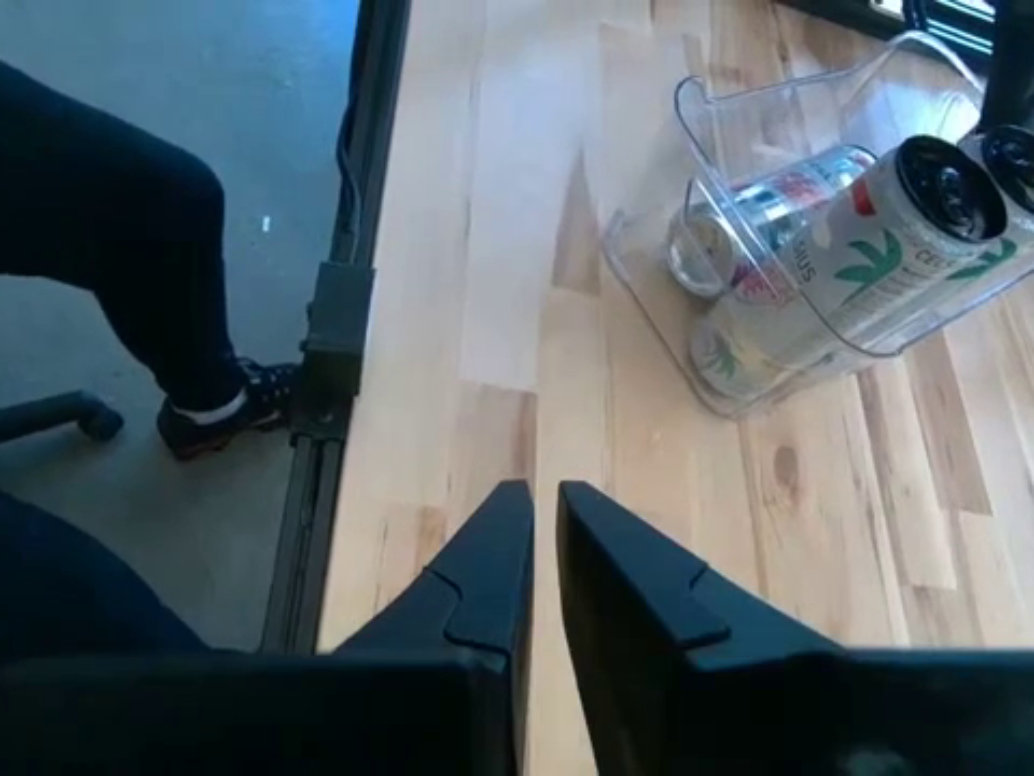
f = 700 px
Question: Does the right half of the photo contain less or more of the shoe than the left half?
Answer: less

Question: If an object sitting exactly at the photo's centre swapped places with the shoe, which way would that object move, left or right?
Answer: left

